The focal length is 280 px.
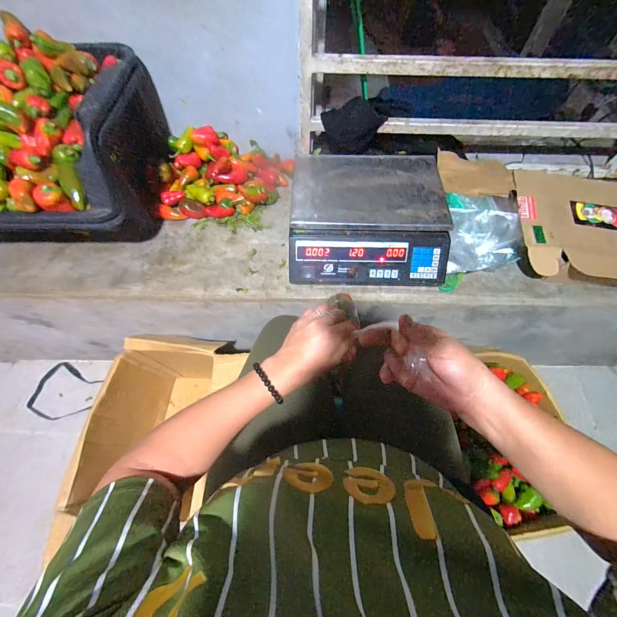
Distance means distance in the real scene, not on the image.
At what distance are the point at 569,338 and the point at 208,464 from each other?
0.97m

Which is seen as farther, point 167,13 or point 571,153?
point 571,153

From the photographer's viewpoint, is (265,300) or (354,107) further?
(354,107)

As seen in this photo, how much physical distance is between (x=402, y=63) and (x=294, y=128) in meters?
0.28

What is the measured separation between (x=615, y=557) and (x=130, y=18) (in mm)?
1043

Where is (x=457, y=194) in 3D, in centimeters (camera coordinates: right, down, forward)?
(37.7, -29.0, 71.8)

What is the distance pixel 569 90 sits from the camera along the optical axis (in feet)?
2.47

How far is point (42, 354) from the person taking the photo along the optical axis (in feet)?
3.24

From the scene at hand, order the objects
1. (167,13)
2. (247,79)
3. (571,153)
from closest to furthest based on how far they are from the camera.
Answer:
(167,13), (247,79), (571,153)

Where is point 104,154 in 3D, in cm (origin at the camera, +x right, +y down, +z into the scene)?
(-35.5, -26.9, 49.3)

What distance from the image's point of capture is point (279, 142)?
2.520 feet

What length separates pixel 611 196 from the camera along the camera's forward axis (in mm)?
714

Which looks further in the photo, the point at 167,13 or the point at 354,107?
the point at 354,107

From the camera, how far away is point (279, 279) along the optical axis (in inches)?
25.46

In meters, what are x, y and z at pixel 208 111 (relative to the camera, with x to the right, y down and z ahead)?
(-0.251, -0.497, 0.713)

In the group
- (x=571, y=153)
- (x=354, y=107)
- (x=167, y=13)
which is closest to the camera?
(x=167, y=13)

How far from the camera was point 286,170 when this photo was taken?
78.9cm

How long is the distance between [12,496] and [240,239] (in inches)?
40.38

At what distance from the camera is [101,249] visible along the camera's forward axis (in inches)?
27.17

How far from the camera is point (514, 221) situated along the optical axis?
63.9 centimetres

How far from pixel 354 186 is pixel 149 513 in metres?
0.63

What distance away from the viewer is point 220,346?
2.332 ft

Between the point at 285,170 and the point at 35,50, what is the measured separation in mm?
542
